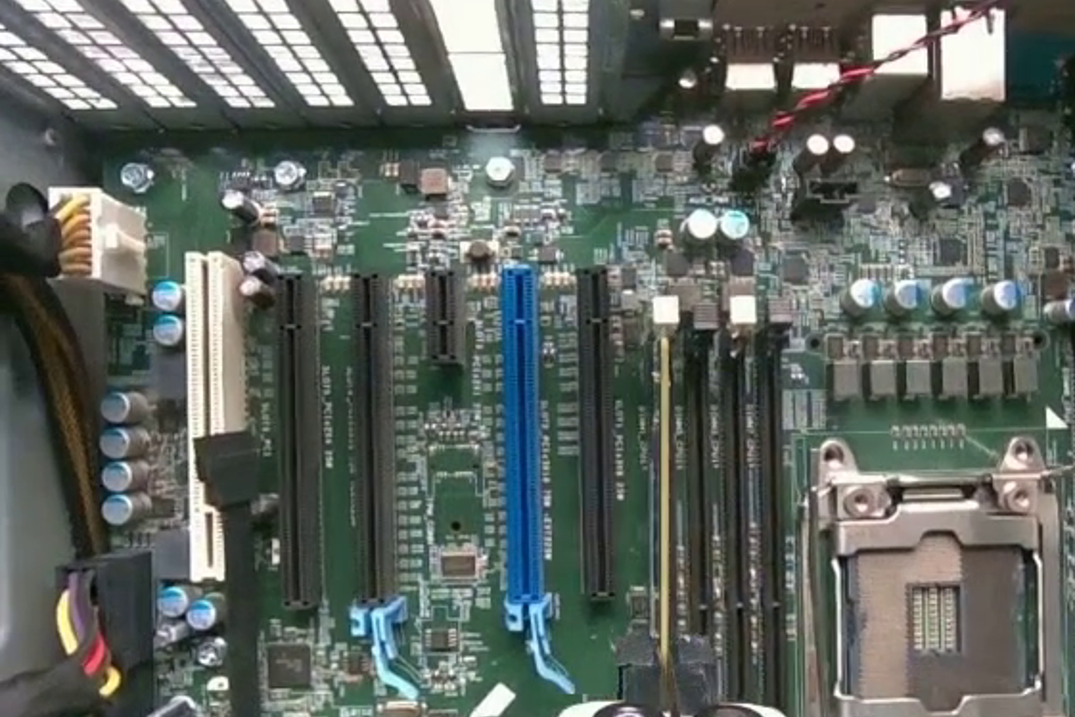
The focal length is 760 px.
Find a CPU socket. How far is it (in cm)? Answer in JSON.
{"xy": [934, 601], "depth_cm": 21.4}
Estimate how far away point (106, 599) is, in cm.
18.5
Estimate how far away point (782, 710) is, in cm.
21.0
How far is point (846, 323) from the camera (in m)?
0.216
